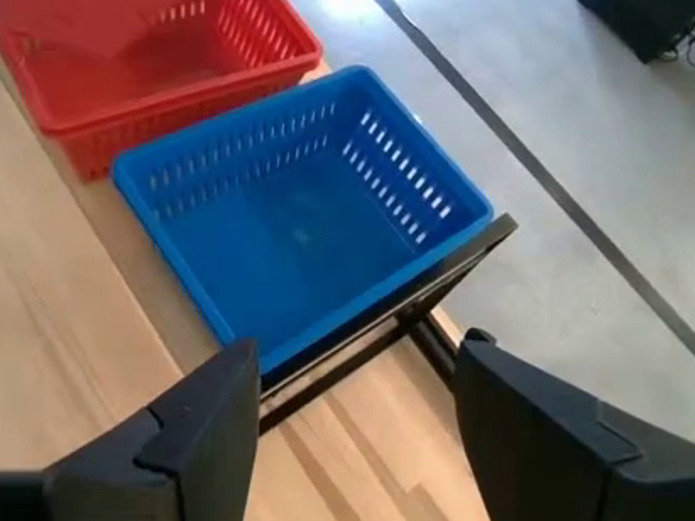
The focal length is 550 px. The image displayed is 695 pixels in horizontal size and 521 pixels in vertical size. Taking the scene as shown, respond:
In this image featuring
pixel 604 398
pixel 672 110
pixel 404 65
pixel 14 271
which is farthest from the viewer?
pixel 672 110

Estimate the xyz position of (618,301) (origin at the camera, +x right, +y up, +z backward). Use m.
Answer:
(0.828, -0.128, -1.735)

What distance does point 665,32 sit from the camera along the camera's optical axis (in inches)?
93.37

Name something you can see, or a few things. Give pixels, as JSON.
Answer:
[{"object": "blue basket", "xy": [308, 212]}]

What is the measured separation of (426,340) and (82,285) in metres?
0.284

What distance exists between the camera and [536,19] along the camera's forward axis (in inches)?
92.68

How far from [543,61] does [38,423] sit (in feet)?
7.505

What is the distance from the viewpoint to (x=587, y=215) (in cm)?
187.9

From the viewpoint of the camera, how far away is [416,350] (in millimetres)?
478

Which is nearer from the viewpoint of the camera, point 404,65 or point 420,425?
point 420,425

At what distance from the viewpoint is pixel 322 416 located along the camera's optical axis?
0.427m

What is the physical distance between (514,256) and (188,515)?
5.630ft

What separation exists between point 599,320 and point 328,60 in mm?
1194

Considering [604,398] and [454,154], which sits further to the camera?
[454,154]

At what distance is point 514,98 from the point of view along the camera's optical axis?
2.052 m

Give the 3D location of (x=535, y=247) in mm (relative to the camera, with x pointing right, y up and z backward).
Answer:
(577, 39, -1736)

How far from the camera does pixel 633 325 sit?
5.601ft

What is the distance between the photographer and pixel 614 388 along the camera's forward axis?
1.577 m
